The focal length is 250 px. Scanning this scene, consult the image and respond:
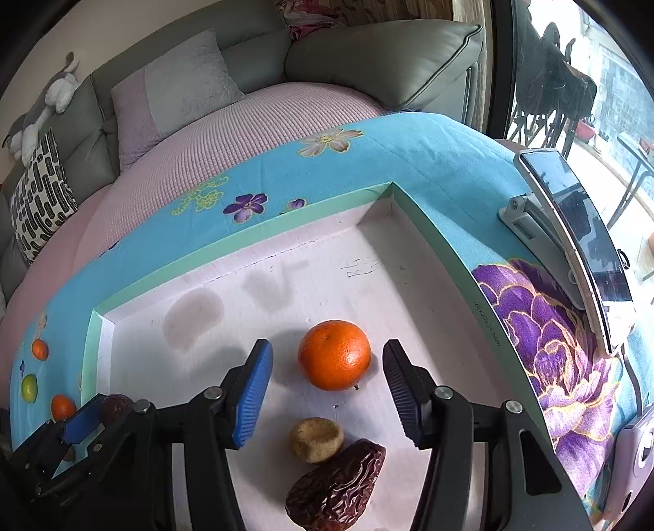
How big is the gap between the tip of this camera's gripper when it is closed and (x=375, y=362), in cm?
2.8

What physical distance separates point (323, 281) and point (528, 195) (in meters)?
0.192

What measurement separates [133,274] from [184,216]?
92 mm

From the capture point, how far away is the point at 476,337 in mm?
119

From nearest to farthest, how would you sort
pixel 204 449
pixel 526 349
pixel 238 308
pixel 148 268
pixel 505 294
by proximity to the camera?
pixel 204 449 → pixel 526 349 → pixel 505 294 → pixel 238 308 → pixel 148 268

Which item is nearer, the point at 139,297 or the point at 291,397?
the point at 291,397

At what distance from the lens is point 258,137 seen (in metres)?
0.342

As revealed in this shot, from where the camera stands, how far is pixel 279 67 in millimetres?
605

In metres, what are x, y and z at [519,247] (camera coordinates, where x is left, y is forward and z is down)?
(-0.150, 0.150, -0.026)

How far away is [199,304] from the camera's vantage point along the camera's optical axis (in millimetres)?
176

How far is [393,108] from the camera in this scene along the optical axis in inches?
13.73

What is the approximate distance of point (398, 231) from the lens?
176mm

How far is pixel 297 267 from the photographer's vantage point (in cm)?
17.6

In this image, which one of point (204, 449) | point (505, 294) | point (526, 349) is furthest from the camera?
point (505, 294)

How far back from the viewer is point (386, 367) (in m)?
0.111

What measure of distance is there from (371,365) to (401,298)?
0.046 m

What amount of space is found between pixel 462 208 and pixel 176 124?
689mm

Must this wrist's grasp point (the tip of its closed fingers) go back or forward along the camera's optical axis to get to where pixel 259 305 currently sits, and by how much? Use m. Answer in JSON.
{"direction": "forward", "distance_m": 0.036}

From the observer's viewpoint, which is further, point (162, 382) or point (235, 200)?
point (235, 200)

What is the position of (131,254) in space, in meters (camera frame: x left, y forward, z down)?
(0.243, 0.243, -0.033)

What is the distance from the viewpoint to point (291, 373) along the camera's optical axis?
0.137m

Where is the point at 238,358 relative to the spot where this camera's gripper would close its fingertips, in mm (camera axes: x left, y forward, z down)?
(57, 18, 12)

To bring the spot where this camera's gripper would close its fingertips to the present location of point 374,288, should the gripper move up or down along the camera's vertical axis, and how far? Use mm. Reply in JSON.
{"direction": "up", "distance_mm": 32}

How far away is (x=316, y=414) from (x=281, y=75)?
924 millimetres

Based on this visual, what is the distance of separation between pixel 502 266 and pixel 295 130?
0.346m

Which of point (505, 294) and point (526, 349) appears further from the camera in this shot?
point (505, 294)

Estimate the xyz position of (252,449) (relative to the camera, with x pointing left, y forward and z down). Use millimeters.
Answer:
(42, 115, 96)
